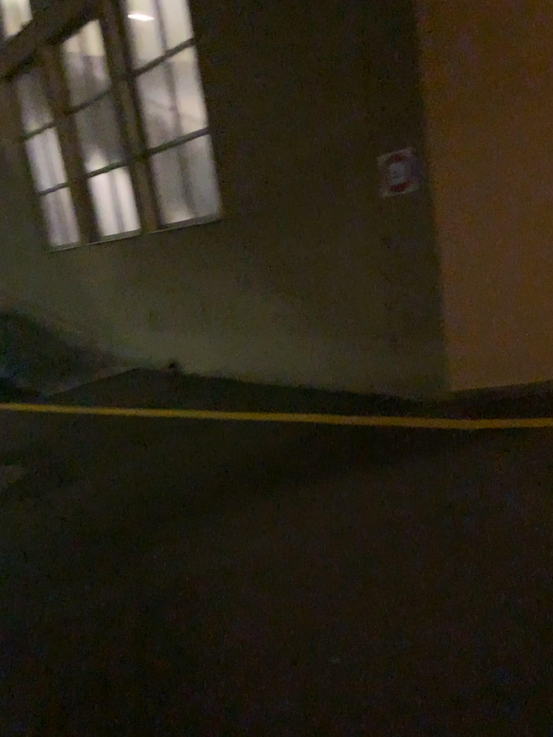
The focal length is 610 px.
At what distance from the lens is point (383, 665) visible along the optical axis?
83.3 inches

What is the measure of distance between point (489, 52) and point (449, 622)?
3.65 metres

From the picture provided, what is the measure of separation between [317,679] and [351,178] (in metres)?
3.51

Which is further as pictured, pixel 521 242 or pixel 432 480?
pixel 521 242

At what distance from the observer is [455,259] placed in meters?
4.42

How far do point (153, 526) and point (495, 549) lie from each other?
1.87m

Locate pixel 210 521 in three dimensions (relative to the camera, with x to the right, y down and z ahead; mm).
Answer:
(-369, 913, 3459)

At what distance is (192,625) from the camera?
2.53 m

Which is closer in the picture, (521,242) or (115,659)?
(115,659)

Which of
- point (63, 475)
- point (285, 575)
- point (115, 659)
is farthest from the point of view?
point (63, 475)

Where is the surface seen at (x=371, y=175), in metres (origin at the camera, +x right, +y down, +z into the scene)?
(0.70, -1.35, 4.43)

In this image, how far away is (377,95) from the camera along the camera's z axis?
4.25 meters

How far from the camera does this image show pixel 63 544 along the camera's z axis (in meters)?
3.47

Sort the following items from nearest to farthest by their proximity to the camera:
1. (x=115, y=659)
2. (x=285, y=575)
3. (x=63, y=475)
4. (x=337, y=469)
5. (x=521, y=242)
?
(x=115, y=659)
(x=285, y=575)
(x=337, y=469)
(x=521, y=242)
(x=63, y=475)

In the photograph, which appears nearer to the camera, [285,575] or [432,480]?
[285,575]

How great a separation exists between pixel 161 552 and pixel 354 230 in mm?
2761

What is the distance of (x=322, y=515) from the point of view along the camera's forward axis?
3.29 metres

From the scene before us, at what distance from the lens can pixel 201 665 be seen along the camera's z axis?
2.27 meters

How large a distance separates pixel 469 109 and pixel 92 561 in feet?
12.3

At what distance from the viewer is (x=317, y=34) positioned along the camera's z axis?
4.47m

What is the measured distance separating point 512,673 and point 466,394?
9.18 ft

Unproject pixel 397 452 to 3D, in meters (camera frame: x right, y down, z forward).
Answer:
(0.80, 0.60, 3.98)

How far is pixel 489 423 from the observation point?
4.24 m
